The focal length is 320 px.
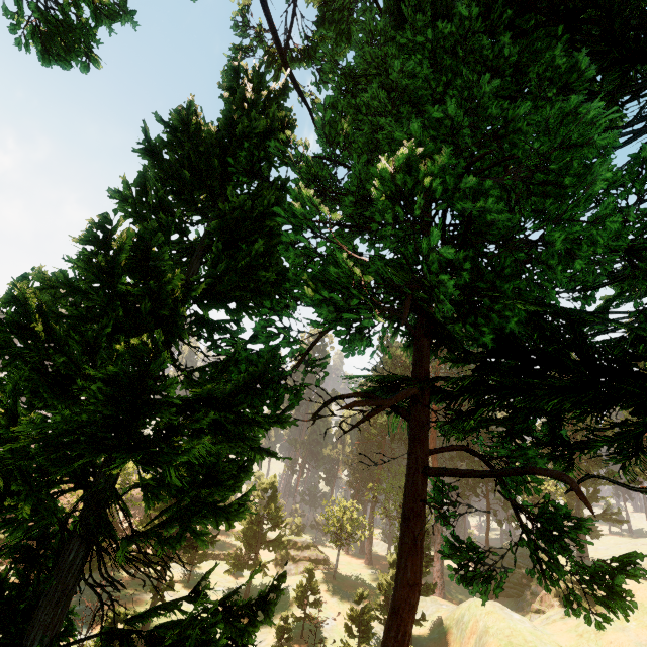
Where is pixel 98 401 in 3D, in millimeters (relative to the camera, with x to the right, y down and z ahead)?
(-3164, 1102, 4551)

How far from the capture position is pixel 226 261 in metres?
7.82

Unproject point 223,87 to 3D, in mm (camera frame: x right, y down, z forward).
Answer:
(-3439, -8152, 11172)

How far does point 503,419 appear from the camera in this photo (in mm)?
8680

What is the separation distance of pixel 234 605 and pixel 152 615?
163cm

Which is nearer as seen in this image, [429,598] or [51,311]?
[51,311]

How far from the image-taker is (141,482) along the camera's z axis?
6.15 metres

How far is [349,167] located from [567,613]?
41.0ft

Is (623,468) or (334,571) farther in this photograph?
(334,571)

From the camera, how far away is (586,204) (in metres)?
3.74

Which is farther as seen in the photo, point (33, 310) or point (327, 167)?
point (327, 167)

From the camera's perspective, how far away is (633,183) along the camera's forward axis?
531 centimetres

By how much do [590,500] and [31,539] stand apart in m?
76.2

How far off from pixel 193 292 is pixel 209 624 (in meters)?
5.44

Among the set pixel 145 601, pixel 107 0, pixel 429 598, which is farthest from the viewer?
pixel 429 598

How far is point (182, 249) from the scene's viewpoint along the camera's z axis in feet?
30.5

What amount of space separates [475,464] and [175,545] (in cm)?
5691

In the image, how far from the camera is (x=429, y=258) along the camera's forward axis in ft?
14.6

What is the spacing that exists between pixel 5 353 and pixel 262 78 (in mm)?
11455

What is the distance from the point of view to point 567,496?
186 ft

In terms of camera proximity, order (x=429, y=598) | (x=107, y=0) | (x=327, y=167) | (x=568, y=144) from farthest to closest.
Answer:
(x=429, y=598) → (x=107, y=0) → (x=327, y=167) → (x=568, y=144)

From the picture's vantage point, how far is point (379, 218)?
6695 millimetres

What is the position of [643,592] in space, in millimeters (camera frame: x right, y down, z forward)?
(31511, 26533, 31859)
